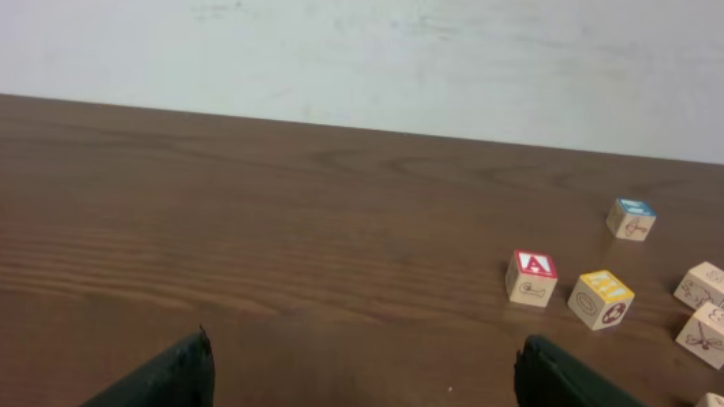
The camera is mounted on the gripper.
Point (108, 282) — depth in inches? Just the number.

13.0

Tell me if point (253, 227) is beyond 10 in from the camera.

Yes.

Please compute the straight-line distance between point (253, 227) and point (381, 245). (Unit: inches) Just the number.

4.6

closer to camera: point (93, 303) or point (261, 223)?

point (93, 303)

